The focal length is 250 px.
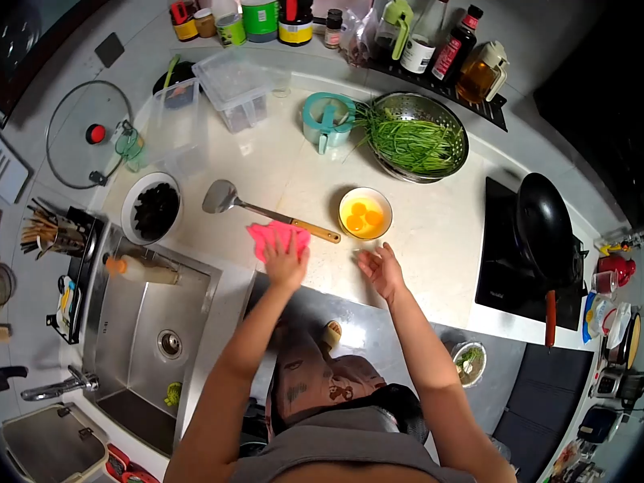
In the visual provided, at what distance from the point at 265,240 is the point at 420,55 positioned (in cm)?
58.0

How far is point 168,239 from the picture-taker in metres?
0.56

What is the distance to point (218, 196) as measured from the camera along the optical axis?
2.012 feet

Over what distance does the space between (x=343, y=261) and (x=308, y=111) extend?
1.339 feet

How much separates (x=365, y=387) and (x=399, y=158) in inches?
22.89

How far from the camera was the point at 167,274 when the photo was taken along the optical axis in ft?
2.33

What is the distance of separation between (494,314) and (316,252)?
57.5 cm

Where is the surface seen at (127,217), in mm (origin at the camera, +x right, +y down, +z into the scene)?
(-529, -67, 521)

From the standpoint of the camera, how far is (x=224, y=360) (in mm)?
349

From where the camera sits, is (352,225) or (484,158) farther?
(484,158)

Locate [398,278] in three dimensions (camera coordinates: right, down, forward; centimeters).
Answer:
(15.3, 7.4, 47.7)

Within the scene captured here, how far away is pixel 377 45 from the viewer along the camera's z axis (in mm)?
445

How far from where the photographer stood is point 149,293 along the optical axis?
0.74 metres

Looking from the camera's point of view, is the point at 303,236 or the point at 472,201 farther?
the point at 472,201

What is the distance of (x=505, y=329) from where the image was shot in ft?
1.93

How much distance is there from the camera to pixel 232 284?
562 mm

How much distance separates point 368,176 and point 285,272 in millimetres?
351

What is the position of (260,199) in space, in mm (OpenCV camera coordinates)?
(-160, -109, 629)

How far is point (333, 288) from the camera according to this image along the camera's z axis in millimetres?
582

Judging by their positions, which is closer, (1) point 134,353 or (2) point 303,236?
(2) point 303,236

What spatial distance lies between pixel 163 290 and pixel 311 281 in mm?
570
